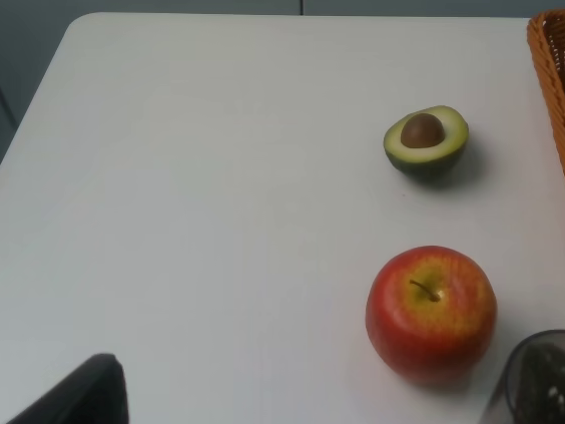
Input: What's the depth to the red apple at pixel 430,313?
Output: 34.4 centimetres
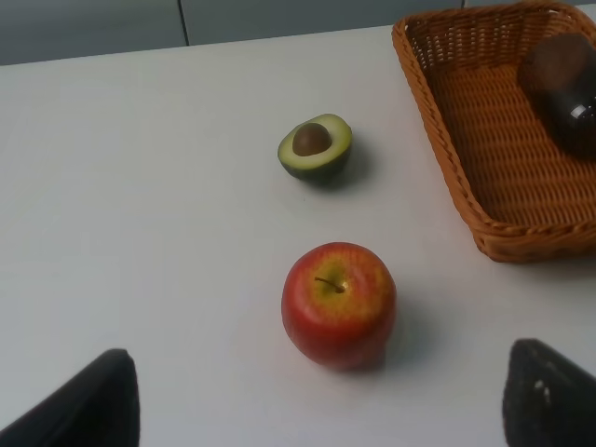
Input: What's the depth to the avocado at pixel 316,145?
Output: 47.8 centimetres
